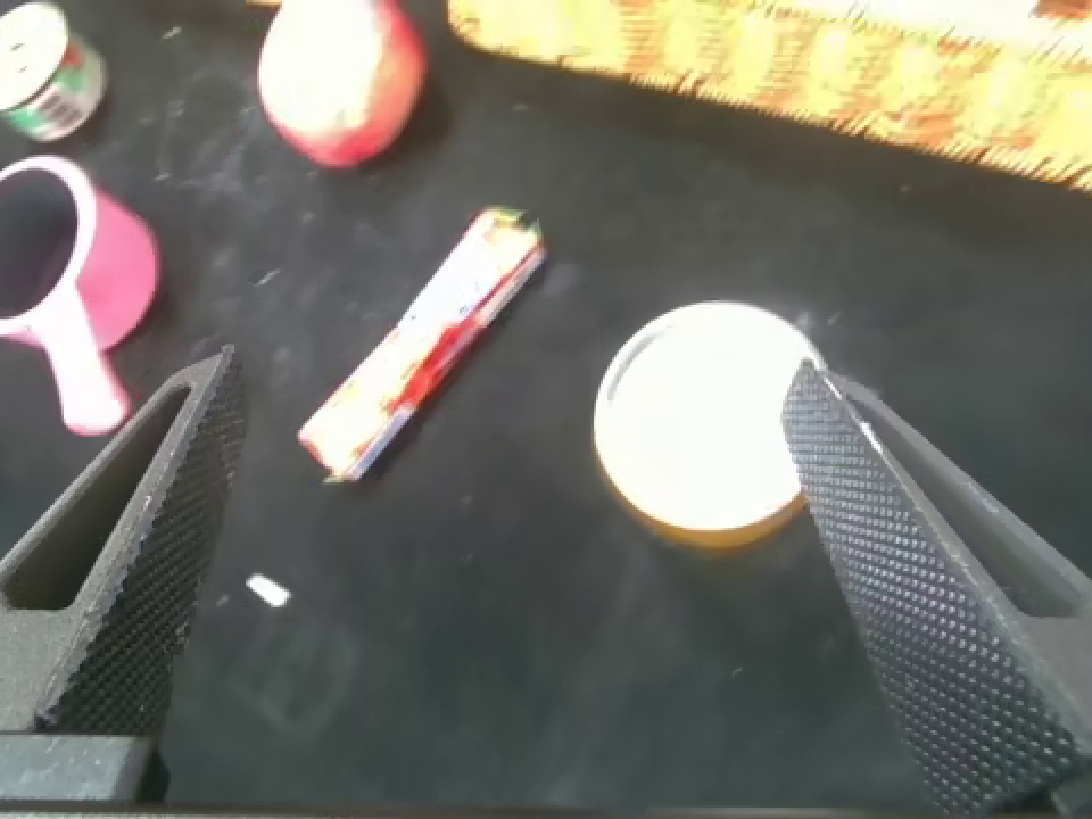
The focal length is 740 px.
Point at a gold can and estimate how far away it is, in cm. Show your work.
Location: (710, 426)
Endpoints: (683, 539), (719, 301)
Size in pixels = √((719 − 683)² + (539 − 301)²) = 241 px
True size ≈ 6.4 cm
Depth = focal length × true size ÷ size in pixels = 740 × 6.4 ÷ 241 = 19.7 cm
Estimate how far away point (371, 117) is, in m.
0.32
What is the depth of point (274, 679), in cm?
31.4
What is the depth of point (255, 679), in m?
0.32
